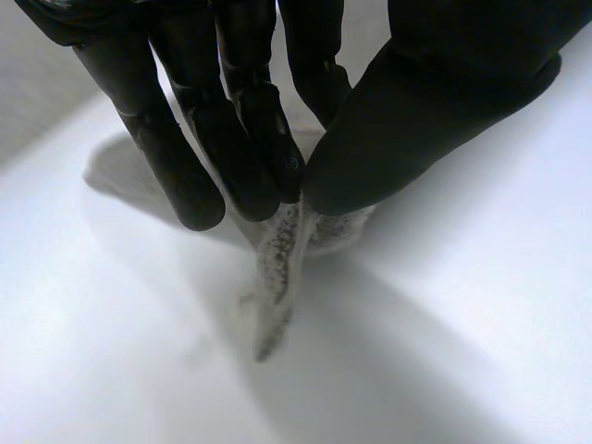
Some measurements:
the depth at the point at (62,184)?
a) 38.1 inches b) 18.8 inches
b) 18.8 inches
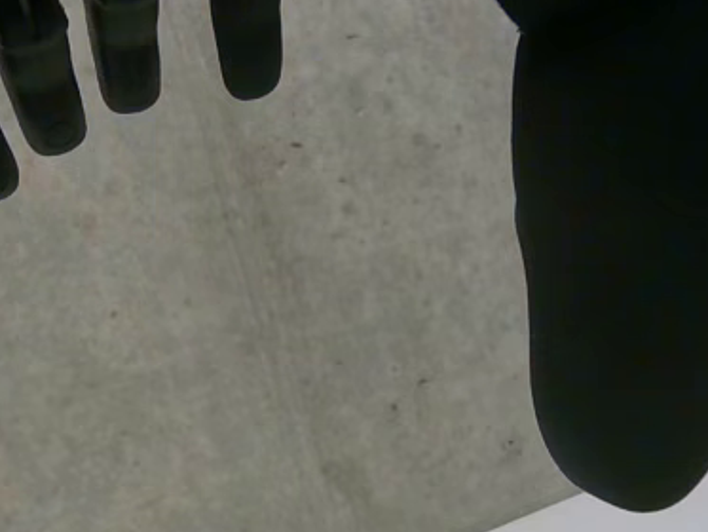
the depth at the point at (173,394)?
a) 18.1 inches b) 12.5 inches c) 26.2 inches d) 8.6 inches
c) 26.2 inches
